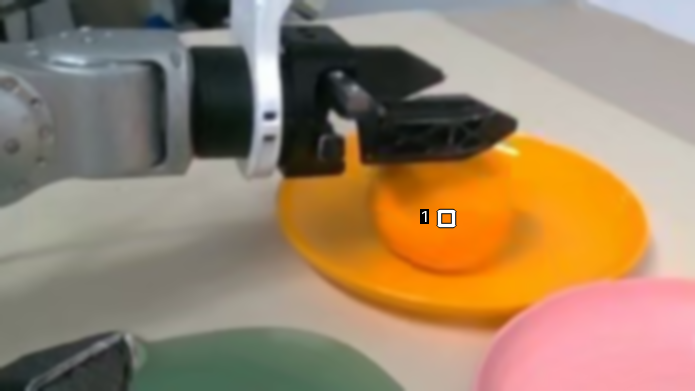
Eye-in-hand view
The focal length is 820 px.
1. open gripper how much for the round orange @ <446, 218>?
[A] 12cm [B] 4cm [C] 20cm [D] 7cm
[D]
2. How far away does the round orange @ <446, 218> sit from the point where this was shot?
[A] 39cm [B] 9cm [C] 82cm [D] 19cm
[A]
